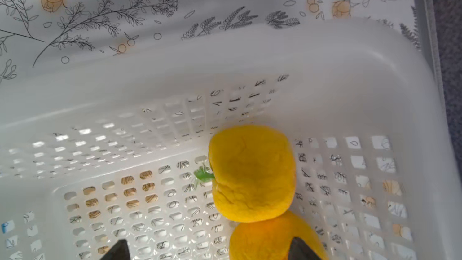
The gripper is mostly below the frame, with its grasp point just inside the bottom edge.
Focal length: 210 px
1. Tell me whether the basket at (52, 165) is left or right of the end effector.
left
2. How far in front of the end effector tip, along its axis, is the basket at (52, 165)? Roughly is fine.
5 centimeters
